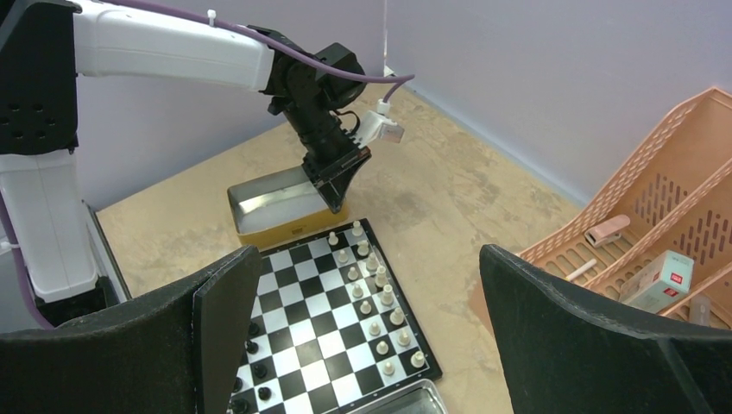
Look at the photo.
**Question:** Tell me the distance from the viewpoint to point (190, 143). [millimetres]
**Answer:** about 760 mm

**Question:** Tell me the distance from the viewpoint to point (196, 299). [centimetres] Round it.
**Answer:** about 10 cm

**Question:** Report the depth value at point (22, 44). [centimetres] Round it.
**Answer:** about 27 cm

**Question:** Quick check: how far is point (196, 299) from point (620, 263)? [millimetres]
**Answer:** about 587 mm

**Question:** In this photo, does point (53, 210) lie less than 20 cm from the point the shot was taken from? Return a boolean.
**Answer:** false

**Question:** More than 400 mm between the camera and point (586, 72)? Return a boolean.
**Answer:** true

